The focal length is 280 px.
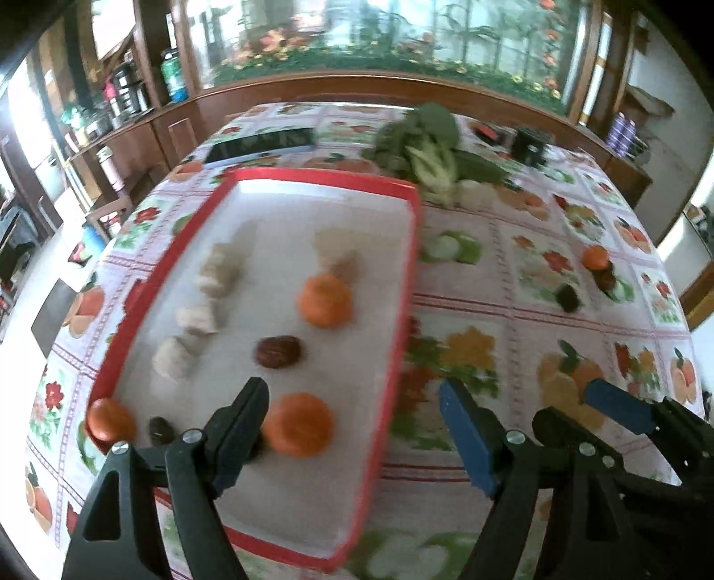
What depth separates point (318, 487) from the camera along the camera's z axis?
0.437ft

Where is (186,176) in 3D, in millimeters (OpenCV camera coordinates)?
(-238, -187, 308)

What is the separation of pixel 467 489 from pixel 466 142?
0.47 m

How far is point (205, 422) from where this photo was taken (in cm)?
15.0

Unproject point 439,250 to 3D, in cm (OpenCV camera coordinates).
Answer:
(7.6, -5.1, 23.0)

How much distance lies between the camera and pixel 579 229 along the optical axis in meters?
0.27

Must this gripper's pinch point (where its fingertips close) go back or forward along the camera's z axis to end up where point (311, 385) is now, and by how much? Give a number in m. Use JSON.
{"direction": "forward", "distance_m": 0.037}

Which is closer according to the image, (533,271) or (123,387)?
(123,387)

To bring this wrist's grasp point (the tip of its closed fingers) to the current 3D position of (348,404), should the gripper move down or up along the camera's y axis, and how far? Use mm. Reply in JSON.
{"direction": "down", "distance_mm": 25}

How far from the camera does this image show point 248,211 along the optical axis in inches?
10.13

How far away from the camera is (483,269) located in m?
0.22

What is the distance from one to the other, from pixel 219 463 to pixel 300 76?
1.26m

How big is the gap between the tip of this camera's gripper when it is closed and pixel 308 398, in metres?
0.03

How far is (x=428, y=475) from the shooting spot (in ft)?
0.45

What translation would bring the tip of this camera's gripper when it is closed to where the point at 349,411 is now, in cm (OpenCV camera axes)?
(-0.2, 2.8, 2.8)

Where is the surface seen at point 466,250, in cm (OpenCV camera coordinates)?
(10.3, -5.1, 23.0)

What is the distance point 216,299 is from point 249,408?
0.455 feet

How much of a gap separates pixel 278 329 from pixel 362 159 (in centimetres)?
25.5

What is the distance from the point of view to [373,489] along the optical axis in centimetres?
13.5

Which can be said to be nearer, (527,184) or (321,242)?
(321,242)

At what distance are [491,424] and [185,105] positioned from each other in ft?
4.93

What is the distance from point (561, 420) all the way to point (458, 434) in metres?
0.05

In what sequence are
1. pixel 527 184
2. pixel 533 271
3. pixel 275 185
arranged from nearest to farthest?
pixel 533 271 < pixel 275 185 < pixel 527 184

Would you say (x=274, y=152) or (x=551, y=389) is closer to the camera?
(x=551, y=389)

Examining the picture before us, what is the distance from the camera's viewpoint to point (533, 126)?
0.84 metres

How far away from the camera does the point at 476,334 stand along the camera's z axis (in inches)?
7.38

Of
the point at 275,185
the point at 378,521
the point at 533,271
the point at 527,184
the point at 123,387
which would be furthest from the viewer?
the point at 527,184
